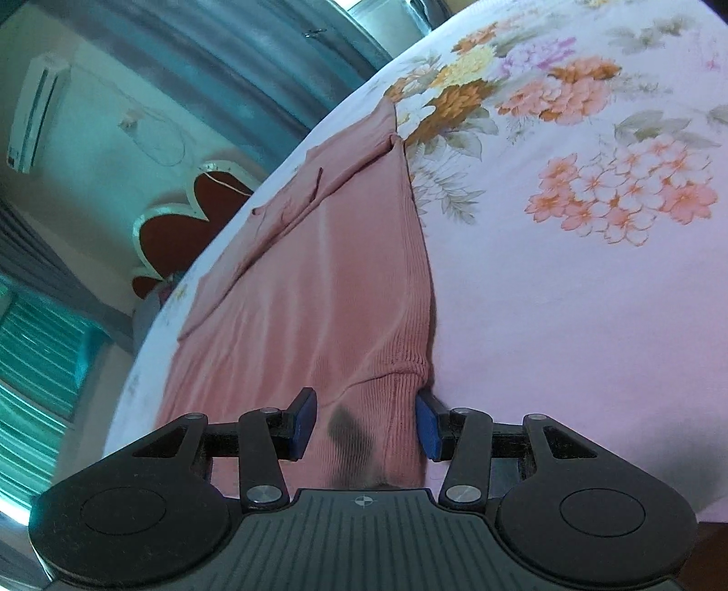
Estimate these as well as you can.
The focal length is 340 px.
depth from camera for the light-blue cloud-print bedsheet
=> I don't see the light-blue cloud-print bedsheet anywhere in the frame.
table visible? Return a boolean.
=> false
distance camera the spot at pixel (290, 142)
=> 140.3 centimeters
